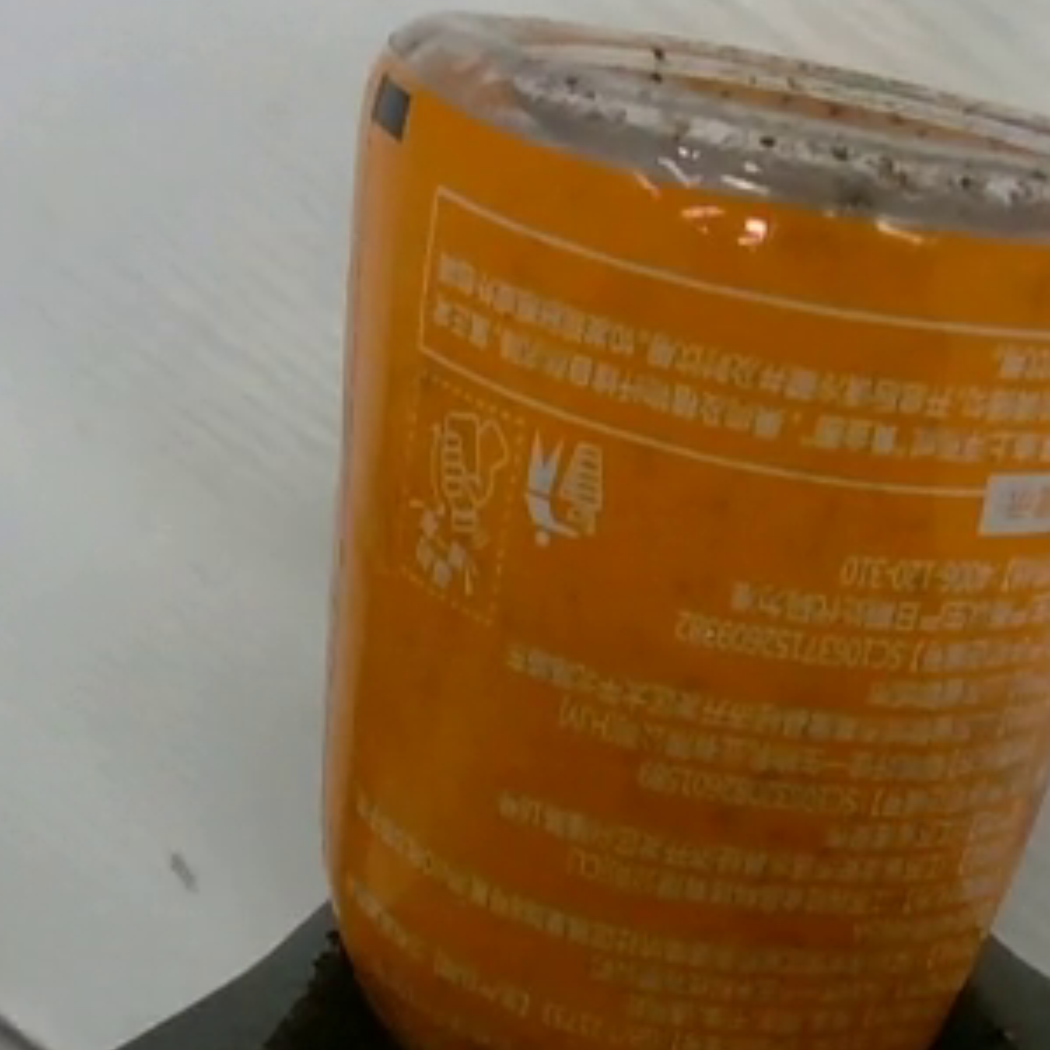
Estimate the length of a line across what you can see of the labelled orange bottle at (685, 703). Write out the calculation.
Physical span ≈ 5.2 cm
Edge pixels: (334, 619), (1041, 790)
Span in the image = √((1041 − 334)² + (790 − 619)²) = 727 px
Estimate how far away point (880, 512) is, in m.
0.080
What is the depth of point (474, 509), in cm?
8.5
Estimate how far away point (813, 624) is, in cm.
8.3
